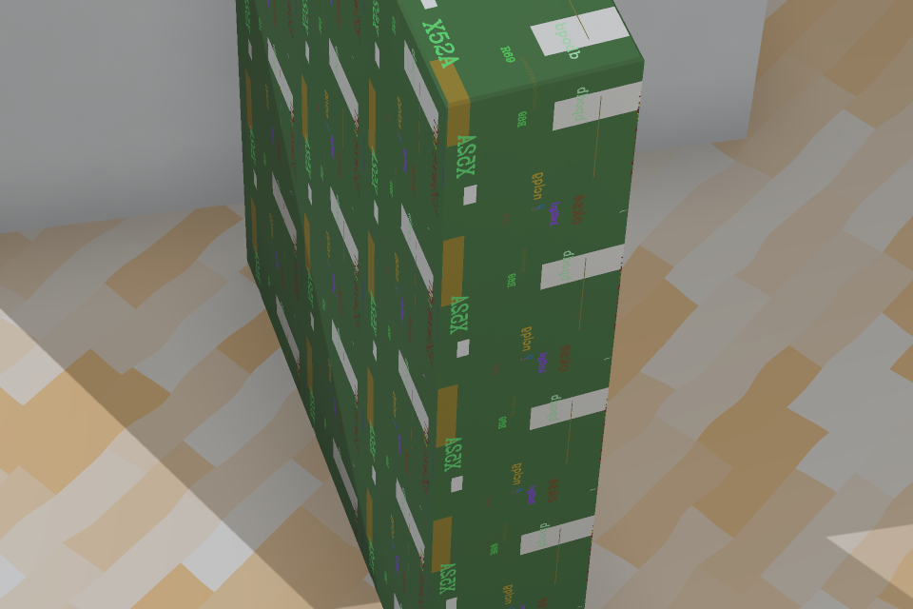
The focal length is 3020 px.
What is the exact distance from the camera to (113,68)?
3.368 ft

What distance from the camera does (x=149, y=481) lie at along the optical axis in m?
1.016

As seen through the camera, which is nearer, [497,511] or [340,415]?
[497,511]

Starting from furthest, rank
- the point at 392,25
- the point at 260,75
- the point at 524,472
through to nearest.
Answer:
the point at 260,75 → the point at 524,472 → the point at 392,25

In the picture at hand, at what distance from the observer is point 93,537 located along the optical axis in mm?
1002

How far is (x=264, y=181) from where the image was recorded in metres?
1.002

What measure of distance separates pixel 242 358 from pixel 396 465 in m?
0.156

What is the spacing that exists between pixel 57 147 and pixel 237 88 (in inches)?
2.61

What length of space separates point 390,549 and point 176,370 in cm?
13.4

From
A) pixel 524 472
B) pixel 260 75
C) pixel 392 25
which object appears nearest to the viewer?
pixel 392 25

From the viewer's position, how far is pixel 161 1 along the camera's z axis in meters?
1.006

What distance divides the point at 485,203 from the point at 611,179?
3.5 cm

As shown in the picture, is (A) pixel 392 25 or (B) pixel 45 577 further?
(B) pixel 45 577

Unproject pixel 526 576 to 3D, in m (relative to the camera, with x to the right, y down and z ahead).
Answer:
(0.021, 0.082, 0.918)

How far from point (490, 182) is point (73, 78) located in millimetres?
300

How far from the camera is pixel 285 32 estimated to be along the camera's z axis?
90.6 centimetres

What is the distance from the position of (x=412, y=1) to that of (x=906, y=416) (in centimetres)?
34.8

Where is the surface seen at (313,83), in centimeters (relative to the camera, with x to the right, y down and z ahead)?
(-4.2, -6.5, 88.5)

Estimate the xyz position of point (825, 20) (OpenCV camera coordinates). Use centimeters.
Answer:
(14.1, -10.9, 115.8)

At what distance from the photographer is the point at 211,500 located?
3.321ft

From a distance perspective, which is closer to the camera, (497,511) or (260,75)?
(497,511)

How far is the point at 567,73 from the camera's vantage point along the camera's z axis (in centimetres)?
74.4

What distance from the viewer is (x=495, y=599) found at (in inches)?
36.31
